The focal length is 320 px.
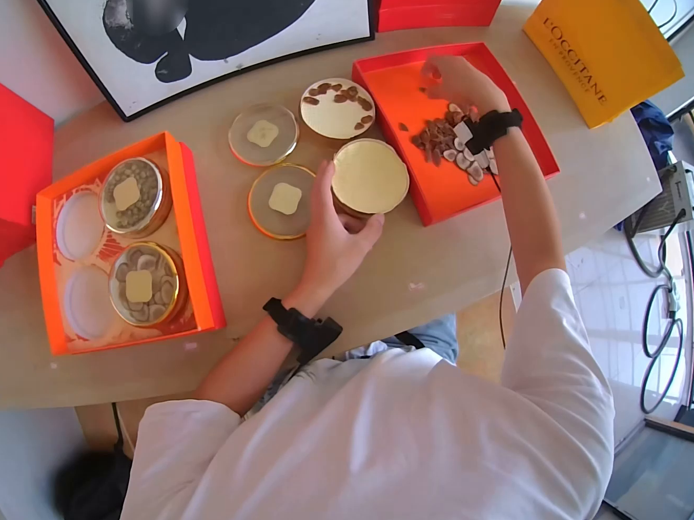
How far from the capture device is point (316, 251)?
406 mm

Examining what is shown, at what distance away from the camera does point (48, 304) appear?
33.2cm

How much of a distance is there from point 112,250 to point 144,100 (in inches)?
10.78

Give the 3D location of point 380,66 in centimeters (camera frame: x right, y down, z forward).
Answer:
(7.0, -32.2, 47.3)

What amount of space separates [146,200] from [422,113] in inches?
17.69

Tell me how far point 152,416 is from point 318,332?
0.799ft

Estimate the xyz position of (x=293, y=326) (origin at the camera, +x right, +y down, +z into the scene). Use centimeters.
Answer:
(-6.5, 8.4, 39.4)

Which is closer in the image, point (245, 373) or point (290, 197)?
point (245, 373)

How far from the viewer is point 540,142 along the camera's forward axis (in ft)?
1.565

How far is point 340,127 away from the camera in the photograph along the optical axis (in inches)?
17.60

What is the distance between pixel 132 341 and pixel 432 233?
468 millimetres

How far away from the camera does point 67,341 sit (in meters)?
0.355

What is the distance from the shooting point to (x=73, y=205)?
0.386 m

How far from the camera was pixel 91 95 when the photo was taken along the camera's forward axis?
446 millimetres

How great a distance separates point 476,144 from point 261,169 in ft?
1.052

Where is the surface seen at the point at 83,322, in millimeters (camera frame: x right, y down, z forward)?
(-397, 104, 367)

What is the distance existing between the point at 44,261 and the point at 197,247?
27.3 cm

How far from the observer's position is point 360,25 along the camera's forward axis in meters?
0.463

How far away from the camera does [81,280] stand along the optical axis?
0.371m
